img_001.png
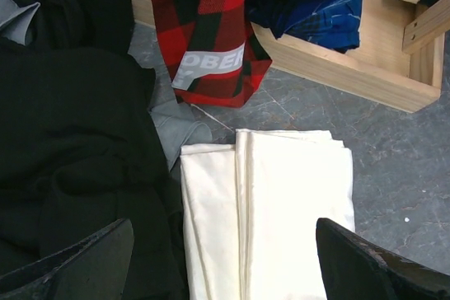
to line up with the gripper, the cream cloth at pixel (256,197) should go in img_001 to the left.
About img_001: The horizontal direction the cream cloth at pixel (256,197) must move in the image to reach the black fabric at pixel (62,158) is left.
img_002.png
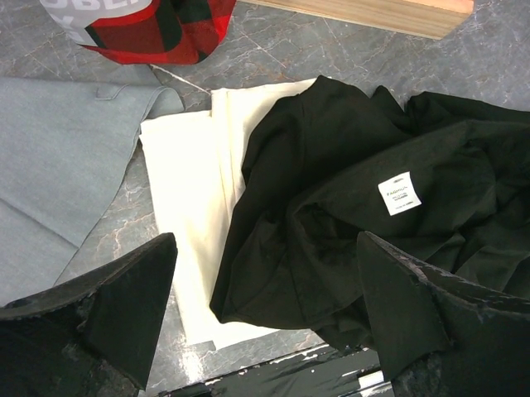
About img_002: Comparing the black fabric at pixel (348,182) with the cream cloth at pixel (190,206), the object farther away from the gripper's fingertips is the cream cloth.
